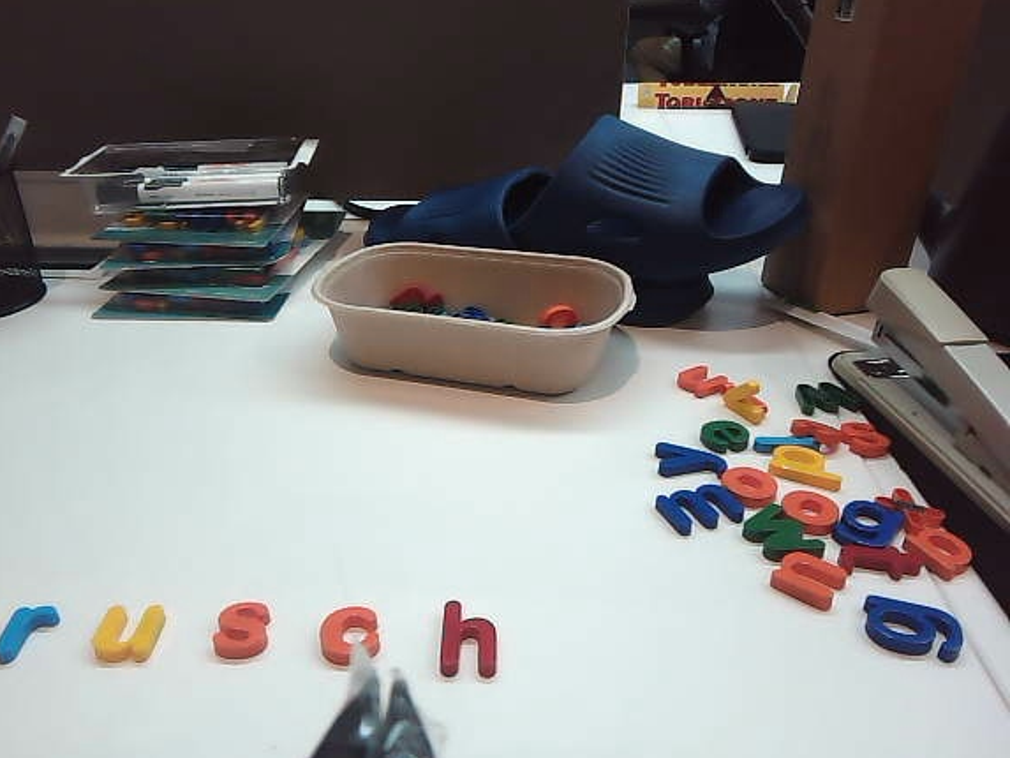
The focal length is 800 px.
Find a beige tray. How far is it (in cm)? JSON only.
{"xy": [471, 344], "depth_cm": 44.4}
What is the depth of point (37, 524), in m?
0.366
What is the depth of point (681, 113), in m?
1.104
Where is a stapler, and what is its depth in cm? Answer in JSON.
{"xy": [940, 364], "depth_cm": 39.2}
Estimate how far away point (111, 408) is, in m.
0.455
